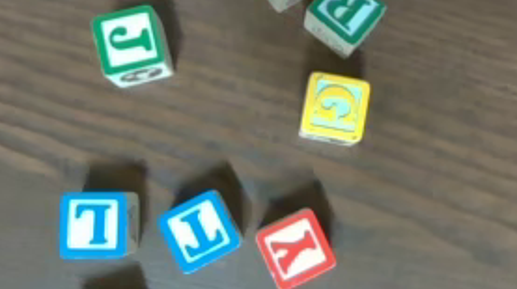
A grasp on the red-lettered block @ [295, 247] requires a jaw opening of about 3.0 centimetres.
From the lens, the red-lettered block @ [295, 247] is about 28.6 centimetres away.
